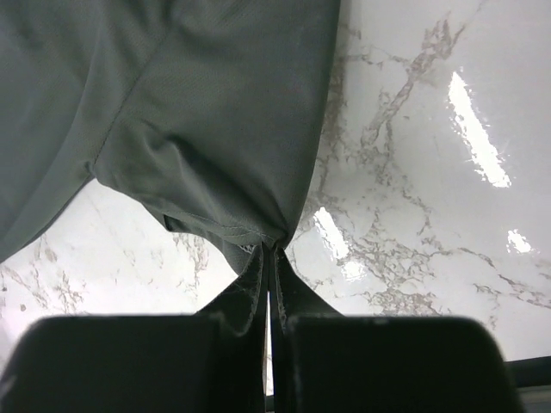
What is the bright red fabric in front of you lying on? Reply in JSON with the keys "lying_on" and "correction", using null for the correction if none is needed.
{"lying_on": "a pale, shiny surface", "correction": "The fabric is dark grey-green, not bright red."}
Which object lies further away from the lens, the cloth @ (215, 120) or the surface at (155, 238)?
It's the surface at (155, 238).
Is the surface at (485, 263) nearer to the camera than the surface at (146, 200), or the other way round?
Going with the surface at (485, 263).
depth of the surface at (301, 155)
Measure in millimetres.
Looks like 167 millimetres.
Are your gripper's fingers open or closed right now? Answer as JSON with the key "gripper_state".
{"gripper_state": "closed"}
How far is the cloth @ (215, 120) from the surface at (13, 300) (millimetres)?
roughly 299 millimetres
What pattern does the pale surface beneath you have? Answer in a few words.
Grey, marble-like veining
